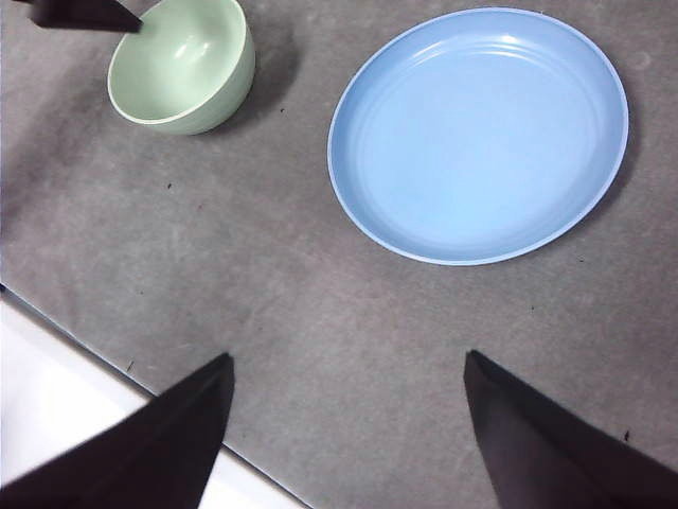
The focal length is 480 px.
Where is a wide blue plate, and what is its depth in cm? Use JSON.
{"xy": [479, 132], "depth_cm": 35.3}
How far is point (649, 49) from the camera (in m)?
0.335
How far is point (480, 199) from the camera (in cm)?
33.4
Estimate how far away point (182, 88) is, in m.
0.461
